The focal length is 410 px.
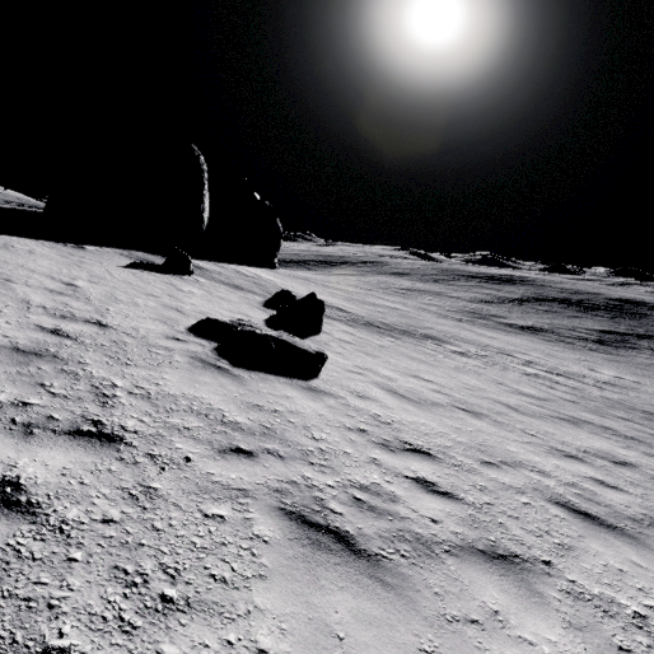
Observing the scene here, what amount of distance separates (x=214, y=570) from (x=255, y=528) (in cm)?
56

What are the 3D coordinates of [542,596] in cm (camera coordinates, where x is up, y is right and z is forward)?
(-233, 186, 342)

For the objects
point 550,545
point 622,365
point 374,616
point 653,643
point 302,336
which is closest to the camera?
point 374,616

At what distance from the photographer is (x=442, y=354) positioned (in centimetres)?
1805

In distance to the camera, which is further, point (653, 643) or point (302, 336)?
point (302, 336)

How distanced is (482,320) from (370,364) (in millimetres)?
25577

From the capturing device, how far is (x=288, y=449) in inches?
182

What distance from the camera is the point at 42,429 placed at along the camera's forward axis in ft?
11.8

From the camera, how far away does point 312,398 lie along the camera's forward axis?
6781mm

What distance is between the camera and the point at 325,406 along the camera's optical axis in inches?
260

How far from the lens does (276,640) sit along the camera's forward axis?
2240 millimetres

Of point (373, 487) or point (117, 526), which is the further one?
point (373, 487)

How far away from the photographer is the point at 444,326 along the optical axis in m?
27.6

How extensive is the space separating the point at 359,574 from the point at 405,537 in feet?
2.67

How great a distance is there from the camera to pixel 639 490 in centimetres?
713

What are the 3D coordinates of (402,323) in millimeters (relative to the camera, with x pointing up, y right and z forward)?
(106, 4551, 24813)

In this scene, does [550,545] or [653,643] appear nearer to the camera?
[653,643]

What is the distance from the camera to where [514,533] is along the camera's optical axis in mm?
4350

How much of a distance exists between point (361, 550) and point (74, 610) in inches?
81.2

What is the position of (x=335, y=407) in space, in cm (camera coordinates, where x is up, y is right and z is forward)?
(-136, 13, 670)

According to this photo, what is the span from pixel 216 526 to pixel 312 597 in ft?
2.94

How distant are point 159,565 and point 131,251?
63.9 ft

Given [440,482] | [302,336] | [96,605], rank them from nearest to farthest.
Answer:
[96,605], [440,482], [302,336]
